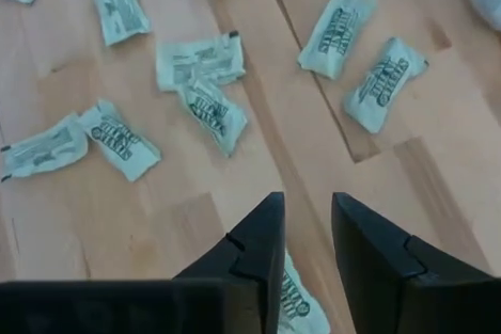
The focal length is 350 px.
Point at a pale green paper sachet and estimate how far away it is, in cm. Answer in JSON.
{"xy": [130, 153], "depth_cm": 21.8}
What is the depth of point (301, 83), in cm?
22.1
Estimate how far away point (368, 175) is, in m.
0.205
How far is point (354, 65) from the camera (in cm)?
22.0
